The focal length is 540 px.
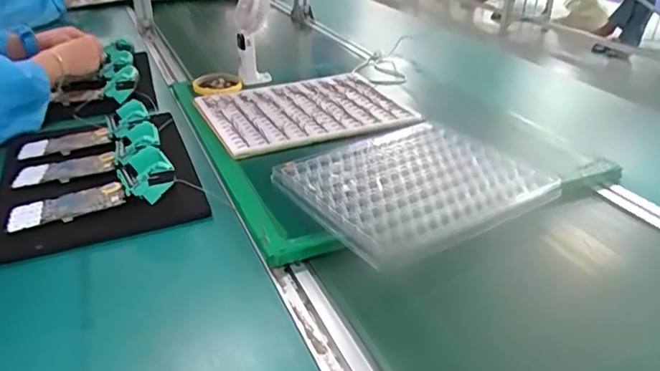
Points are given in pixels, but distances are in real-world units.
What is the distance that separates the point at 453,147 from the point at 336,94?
0.980ft

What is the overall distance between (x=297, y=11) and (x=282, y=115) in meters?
0.993

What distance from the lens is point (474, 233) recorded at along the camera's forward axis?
1.984ft

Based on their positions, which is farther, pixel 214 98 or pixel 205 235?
pixel 214 98

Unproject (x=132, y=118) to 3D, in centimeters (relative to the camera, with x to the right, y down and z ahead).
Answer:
(-31.5, -10.7, 85.9)

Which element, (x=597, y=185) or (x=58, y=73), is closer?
(x=597, y=185)

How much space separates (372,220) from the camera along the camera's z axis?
596mm

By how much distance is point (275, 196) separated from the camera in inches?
29.86

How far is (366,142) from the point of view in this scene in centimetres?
80.4

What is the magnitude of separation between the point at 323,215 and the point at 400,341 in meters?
0.173

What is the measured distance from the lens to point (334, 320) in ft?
1.789

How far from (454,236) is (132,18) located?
220.0cm

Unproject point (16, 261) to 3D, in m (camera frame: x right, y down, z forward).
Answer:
(-0.356, 0.087, 0.610)

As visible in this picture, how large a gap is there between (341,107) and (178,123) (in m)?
0.305

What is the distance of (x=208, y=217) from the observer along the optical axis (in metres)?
0.678

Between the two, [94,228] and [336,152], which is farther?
[336,152]

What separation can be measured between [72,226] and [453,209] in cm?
46.5

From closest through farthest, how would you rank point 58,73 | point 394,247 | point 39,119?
point 394,247, point 39,119, point 58,73

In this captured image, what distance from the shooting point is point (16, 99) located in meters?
0.912

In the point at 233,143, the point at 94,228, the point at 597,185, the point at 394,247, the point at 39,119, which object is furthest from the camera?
the point at 39,119

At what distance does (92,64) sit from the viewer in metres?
1.373

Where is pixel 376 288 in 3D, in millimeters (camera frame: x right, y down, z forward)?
(49, 108, 564)

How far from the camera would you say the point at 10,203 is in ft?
2.338
